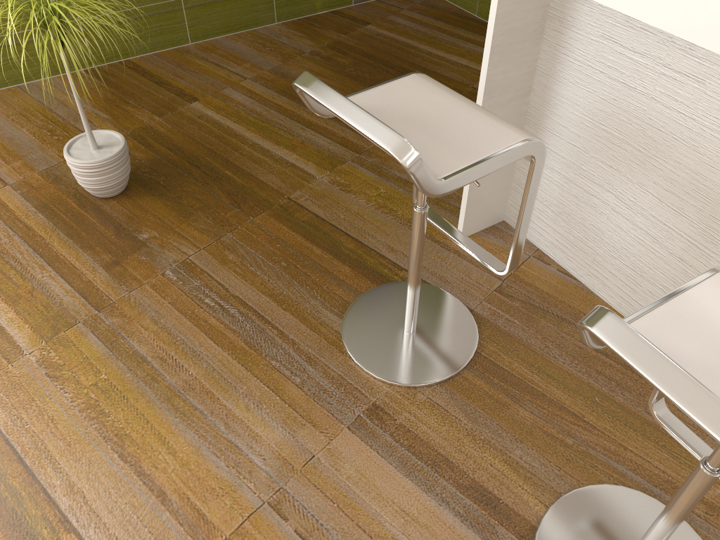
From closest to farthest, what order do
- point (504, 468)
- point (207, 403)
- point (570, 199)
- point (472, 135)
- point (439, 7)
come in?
point (472, 135) → point (504, 468) → point (207, 403) → point (570, 199) → point (439, 7)

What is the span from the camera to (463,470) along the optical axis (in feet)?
5.23

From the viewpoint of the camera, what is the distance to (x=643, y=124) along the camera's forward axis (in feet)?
5.44

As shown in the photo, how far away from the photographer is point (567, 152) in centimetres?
193

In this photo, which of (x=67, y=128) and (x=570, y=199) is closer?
(x=570, y=199)

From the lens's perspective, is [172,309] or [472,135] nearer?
[472,135]

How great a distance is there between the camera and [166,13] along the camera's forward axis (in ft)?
10.6

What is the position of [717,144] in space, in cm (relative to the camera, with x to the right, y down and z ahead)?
(86, -30, 150)

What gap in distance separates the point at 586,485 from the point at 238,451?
89 cm

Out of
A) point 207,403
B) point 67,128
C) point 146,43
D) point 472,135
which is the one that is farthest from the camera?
point 146,43

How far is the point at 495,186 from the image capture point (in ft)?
7.10

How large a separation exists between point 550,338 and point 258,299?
0.93m

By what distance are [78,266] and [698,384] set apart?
1.95 meters

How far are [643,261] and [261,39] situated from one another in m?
2.47

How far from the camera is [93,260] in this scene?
216 cm

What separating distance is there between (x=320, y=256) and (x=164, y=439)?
815mm

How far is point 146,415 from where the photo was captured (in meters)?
1.71

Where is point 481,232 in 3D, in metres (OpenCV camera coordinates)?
(0.44, -0.14, 2.27)

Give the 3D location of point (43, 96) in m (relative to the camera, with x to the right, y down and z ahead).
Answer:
(-1.51, -0.83, 2.98)

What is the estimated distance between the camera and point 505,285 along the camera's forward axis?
81.7 inches

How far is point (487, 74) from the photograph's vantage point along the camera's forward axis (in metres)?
1.81

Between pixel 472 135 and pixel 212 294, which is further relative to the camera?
pixel 212 294

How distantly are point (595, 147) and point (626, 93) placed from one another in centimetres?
20
